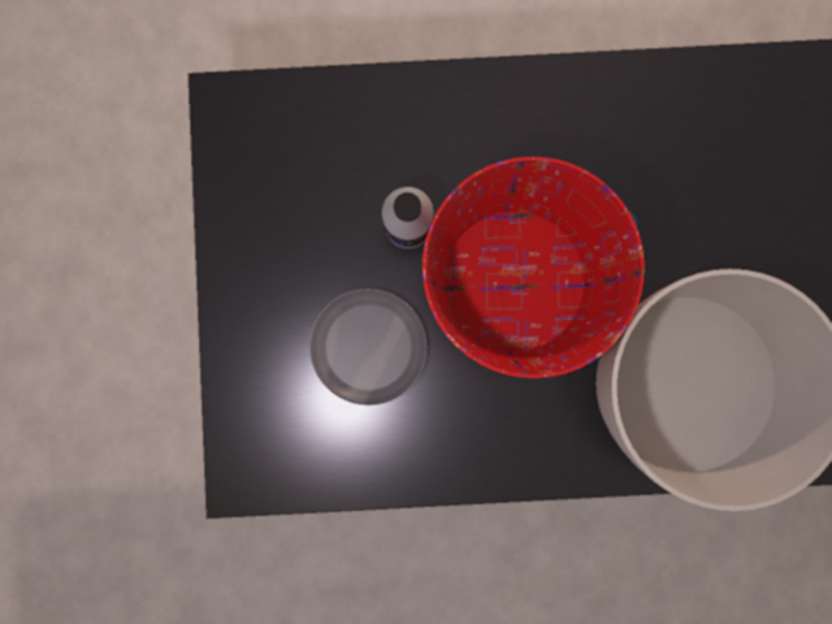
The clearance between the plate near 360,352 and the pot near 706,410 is 20.2 cm.
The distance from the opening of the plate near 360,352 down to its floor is 1.1 cm.
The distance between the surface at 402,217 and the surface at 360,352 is 20.4 cm.
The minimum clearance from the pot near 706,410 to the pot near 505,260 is 0.7 cm.
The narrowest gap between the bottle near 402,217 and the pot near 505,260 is 1.3 cm.
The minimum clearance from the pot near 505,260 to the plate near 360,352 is 3.3 cm.
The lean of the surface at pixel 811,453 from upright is 4 deg.
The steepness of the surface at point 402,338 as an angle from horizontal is 1 deg.
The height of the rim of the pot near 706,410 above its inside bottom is 14.8 cm.
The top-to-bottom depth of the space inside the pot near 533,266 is 17.5 cm.
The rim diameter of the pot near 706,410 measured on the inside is 23.8 cm.
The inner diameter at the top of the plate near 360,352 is 13.7 cm.
